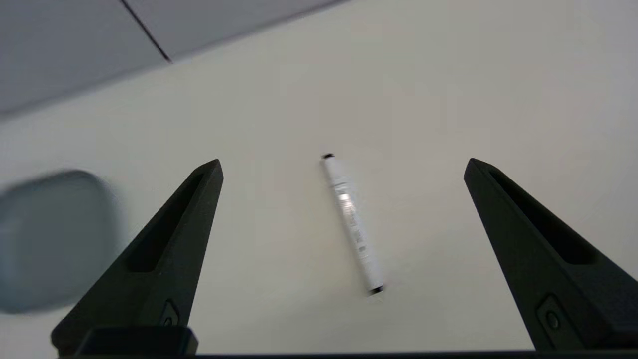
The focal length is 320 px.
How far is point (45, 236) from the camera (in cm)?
34.2
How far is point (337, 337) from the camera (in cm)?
32.2
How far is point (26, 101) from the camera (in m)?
0.379
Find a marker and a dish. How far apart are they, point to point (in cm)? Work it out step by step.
Marker: pixel (351, 223), depth ~ 35.1 cm
Dish: pixel (50, 239), depth ~ 34.1 cm
Gap in the image plane ~ 32.4 cm
Depth gap = 35.1 - 34.1 = 1.0 cm
Total distance = sqrt(gap in the image plane**2 + depth gap**2) = sqrt(32.4**2 + 1.0**2) = 32.4 cm
